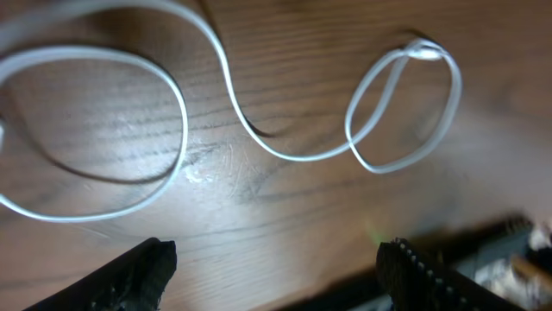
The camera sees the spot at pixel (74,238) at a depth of 0.17 m.
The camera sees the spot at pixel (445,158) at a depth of 0.26 m.
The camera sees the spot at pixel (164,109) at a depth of 0.16 m.
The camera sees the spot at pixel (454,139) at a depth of 0.25 m.
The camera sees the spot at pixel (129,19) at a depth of 0.13 m.
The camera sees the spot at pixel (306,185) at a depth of 0.22 m.
